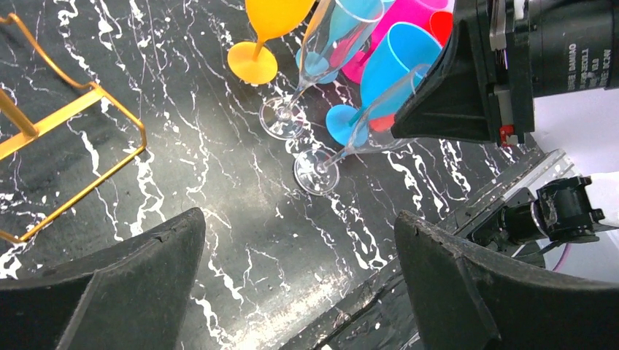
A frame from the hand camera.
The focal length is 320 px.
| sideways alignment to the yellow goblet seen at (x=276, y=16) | 28 millimeters to the left. |
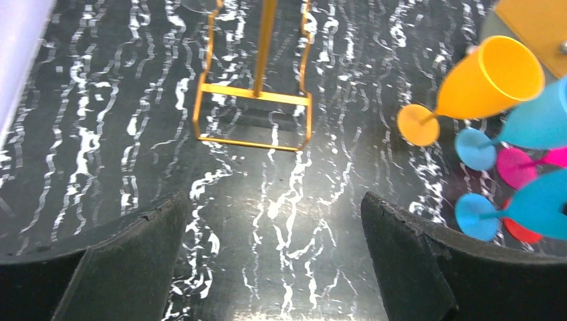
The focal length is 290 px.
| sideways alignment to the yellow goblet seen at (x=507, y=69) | 289 millimeters to the right. |
